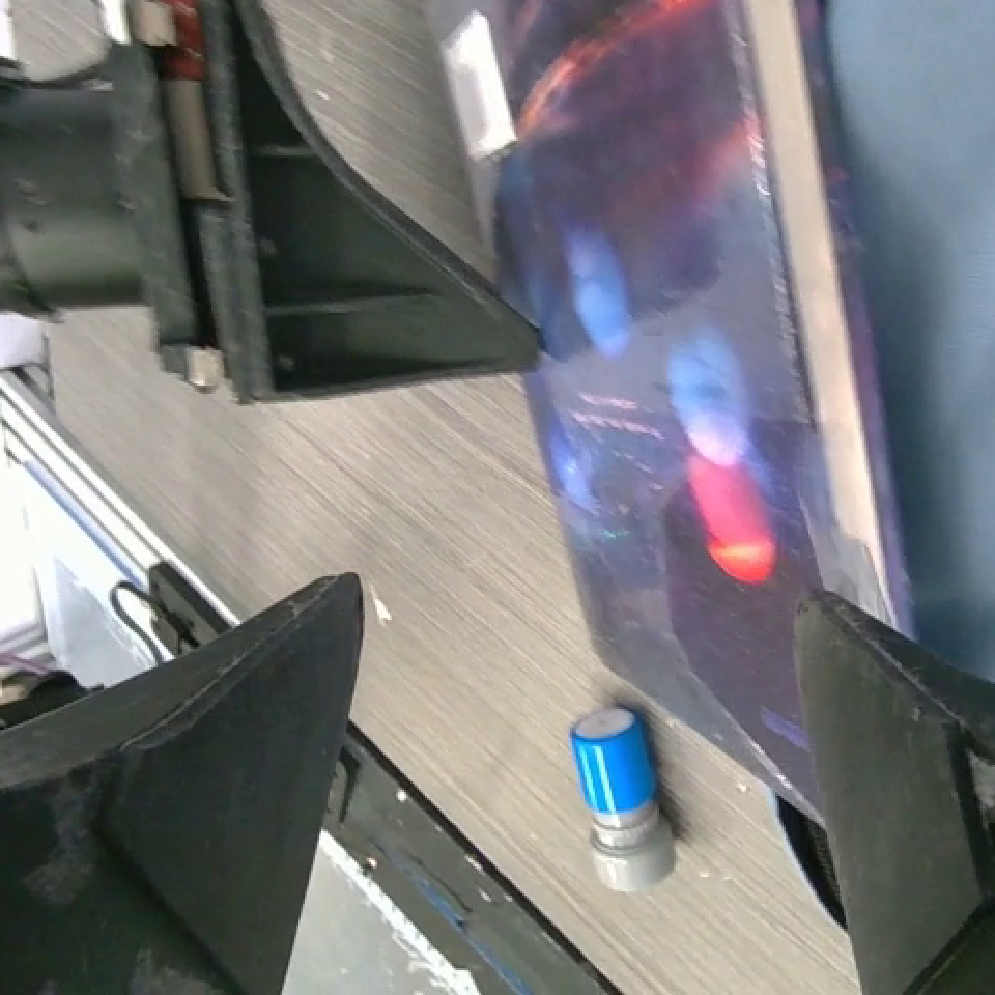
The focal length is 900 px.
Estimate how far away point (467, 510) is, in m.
0.366
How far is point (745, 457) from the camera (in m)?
0.215
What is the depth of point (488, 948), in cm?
49.7
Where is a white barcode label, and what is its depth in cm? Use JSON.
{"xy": [471, 61], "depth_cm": 25.7}
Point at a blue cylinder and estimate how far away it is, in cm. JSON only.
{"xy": [612, 755], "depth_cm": 33.0}
